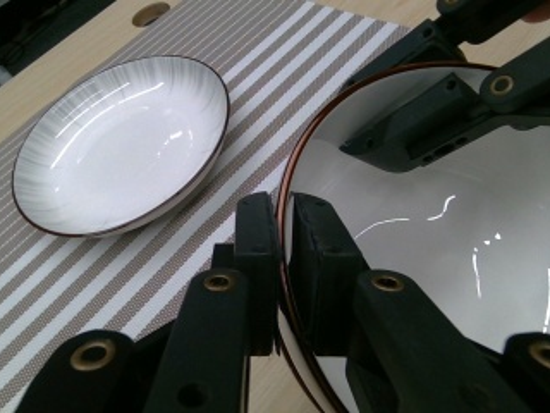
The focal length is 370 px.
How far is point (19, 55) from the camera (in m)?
1.869
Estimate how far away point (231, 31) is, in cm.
38.3
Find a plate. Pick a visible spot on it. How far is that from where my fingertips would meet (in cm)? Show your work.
Where the fingertips would meet: pixel (280, 231), depth ≈ 11.4 cm
Plate: pixel (121, 148), depth ≈ 31.7 cm
Ahead = object depth - fingertip depth = 31.7 - 11.4 = 20.3 cm
Right of the fingertips ≈ -11.8 cm
Down from the fingertips ≈ -5.7 cm
Total distance = √(ahead² + right² + down²) = √(20.3² + (-11.8)² + (-5.7)²) = 24.2 cm
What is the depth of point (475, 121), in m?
0.093
